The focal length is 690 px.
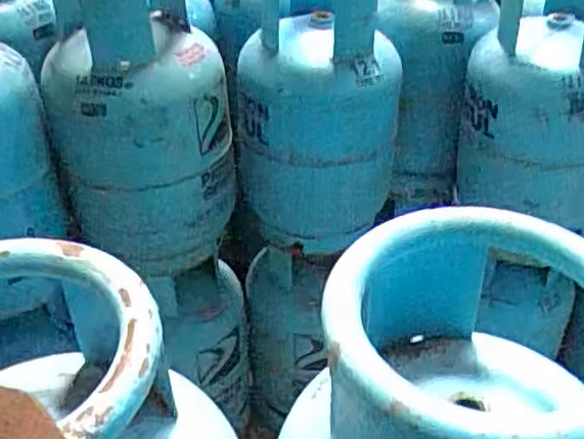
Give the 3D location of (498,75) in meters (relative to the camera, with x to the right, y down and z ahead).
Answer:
(0.370, -0.258, 1.212)

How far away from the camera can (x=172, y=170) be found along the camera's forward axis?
1.123m

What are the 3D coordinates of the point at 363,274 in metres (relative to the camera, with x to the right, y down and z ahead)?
(0.054, 0.041, 0.520)

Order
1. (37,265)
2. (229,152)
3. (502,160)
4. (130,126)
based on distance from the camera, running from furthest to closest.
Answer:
1. (502,160)
2. (229,152)
3. (130,126)
4. (37,265)

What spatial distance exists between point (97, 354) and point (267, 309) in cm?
96.4

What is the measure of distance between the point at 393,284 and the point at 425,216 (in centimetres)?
6.3

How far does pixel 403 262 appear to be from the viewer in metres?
0.516

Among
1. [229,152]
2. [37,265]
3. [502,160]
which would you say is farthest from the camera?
[502,160]

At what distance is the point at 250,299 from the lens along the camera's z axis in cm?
152.7

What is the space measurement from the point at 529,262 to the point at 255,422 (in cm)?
118.9

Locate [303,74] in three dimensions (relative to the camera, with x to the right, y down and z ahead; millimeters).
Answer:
(20, -252, 1187)

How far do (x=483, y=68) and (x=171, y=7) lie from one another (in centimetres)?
56.2

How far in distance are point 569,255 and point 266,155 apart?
0.863m

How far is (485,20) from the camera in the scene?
1.329m

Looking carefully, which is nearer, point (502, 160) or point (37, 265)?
point (37, 265)

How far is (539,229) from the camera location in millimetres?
491

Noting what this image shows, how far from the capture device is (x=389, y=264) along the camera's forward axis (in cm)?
51.5

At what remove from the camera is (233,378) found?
1.527 meters

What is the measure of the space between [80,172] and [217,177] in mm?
218

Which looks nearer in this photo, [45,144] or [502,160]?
[45,144]

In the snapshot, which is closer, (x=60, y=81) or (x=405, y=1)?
(x=60, y=81)

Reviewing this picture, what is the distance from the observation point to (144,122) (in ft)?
3.456

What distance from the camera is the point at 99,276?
477mm
